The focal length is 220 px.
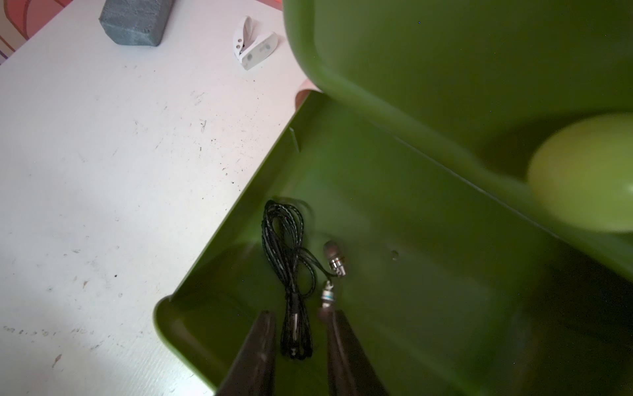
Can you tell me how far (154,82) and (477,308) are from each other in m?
0.413

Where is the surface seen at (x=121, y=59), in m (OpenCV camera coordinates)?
(-0.259, -0.182, 0.312)

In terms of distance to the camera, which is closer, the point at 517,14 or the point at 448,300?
the point at 517,14

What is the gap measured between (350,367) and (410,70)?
83 millimetres

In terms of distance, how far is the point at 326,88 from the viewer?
0.093 metres

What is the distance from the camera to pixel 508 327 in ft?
0.457

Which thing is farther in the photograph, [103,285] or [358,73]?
[103,285]

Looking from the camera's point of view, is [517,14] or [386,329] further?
[386,329]

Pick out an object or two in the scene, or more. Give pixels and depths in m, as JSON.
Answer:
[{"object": "open drawer", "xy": [427, 291], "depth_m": 0.148}]

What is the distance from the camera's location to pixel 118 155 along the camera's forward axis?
0.270m

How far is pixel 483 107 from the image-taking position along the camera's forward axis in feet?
0.205

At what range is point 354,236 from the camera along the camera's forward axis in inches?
6.14

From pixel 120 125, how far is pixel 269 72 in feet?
0.661

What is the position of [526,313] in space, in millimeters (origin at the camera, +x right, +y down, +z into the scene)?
(137, 67, 137)

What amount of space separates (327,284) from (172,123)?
26.6 cm

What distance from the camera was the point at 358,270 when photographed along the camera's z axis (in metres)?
0.153

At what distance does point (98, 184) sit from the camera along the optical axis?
0.259 m

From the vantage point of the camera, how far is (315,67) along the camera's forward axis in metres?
0.089
